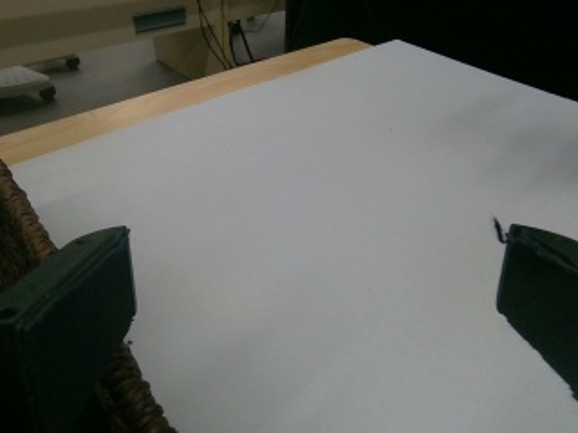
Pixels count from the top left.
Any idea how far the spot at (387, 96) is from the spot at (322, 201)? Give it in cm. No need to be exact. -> Around 24 centimetres.
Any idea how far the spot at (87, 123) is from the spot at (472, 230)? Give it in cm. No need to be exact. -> Around 41 centimetres.
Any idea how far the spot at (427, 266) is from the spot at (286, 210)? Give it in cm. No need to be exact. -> Around 11 centimetres.
